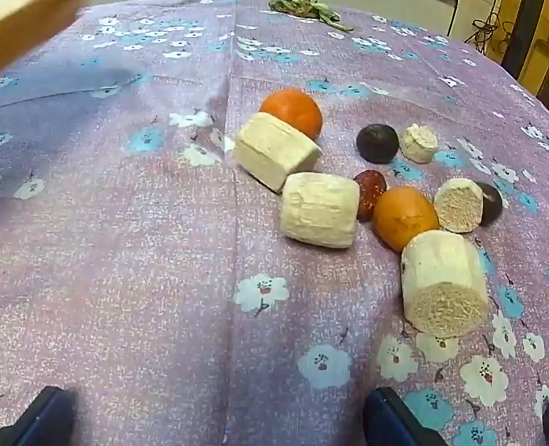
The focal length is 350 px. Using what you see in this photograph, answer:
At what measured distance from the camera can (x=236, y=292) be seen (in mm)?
131

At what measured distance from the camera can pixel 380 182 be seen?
0.555 ft

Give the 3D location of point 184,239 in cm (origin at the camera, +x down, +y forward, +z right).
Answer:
(0.7, 14.5, -3.8)

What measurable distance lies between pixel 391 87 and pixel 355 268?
0.225 m

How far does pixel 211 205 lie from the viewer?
0.526 feet

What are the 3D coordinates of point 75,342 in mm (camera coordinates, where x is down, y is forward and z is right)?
(41, 106, -71)

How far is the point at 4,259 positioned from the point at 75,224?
0.127 feet

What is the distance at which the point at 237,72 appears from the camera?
10.63 inches

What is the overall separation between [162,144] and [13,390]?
14.1cm

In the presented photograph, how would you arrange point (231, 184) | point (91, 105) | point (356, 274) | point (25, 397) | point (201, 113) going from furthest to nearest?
point (91, 105) → point (201, 113) → point (231, 184) → point (356, 274) → point (25, 397)

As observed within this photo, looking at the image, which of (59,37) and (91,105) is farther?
(59,37)

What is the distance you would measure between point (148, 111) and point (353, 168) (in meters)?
0.132

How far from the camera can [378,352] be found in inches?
4.76

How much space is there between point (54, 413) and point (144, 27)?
445mm

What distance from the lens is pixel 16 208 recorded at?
148 millimetres

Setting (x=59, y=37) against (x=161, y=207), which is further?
(x=59, y=37)

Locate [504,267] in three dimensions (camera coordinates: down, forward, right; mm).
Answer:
(18, 167, 131)

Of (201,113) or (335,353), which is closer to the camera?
(335,353)

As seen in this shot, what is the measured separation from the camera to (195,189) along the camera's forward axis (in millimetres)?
165

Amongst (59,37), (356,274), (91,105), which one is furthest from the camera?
(59,37)

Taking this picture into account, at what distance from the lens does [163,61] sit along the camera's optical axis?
289mm

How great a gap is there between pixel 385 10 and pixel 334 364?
1.378 m

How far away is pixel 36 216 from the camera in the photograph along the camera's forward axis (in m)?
0.146
